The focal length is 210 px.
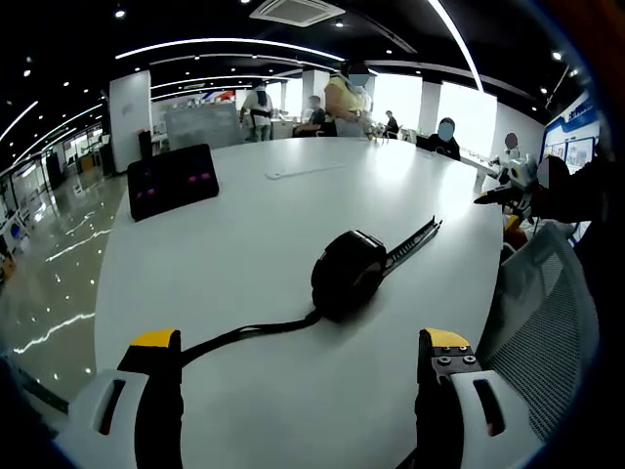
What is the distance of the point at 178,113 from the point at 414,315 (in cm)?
129.3

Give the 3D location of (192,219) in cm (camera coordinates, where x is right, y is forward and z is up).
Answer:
(-23.4, 37.4, 3.9)

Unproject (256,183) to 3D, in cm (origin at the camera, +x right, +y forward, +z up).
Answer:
(-14.1, 53.7, 15.0)

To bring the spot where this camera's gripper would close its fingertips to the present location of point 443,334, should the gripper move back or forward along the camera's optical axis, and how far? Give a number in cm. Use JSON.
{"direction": "back", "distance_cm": 2.8}

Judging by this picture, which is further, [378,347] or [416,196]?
[416,196]

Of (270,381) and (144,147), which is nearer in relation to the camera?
(270,381)

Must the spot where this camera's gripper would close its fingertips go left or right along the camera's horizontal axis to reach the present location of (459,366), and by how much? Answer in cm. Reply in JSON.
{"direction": "right", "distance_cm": 6.2}

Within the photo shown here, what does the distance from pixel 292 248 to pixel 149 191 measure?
0.375 m

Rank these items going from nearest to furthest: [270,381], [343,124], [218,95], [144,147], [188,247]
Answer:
[270,381]
[188,247]
[343,124]
[144,147]
[218,95]

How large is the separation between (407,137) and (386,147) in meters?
4.033

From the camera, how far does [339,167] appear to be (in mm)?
704

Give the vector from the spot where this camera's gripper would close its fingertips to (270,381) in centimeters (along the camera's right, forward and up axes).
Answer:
(-3.8, 4.0, -7.3)

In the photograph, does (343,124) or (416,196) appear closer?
(416,196)

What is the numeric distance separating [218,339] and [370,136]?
1.725 meters

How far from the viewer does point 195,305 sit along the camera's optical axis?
0.216 metres

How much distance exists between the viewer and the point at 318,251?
12.47 inches

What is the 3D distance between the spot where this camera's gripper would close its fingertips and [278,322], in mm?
107

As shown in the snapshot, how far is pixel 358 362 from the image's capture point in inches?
6.91

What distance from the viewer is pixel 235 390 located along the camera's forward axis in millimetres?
143

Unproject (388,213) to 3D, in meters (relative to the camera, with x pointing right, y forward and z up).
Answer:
(0.180, 0.440, 0.056)

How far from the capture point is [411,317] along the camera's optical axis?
8.65 inches

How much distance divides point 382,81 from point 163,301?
688.2 centimetres

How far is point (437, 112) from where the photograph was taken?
388.2cm

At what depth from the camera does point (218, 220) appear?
37.5 cm

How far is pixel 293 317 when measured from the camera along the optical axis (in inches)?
8.60

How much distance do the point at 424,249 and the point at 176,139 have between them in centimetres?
119.9

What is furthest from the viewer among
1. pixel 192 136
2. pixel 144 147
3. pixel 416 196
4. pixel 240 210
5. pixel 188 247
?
pixel 144 147
